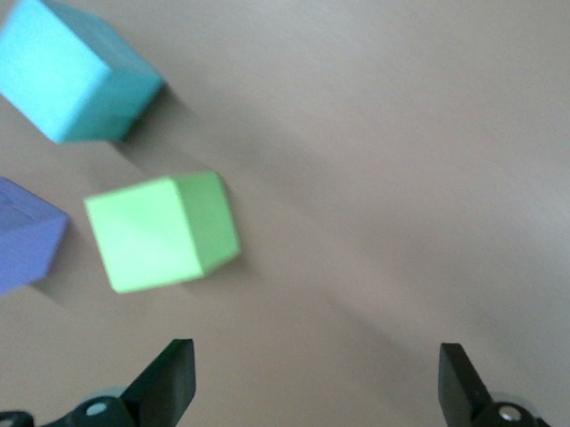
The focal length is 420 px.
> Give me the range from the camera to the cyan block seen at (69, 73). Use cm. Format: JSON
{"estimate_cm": 23.4}
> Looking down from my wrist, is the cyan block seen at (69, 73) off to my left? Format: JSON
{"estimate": true}
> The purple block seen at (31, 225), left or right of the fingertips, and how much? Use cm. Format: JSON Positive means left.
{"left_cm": 20.7}
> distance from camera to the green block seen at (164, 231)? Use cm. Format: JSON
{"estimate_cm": 24.3}
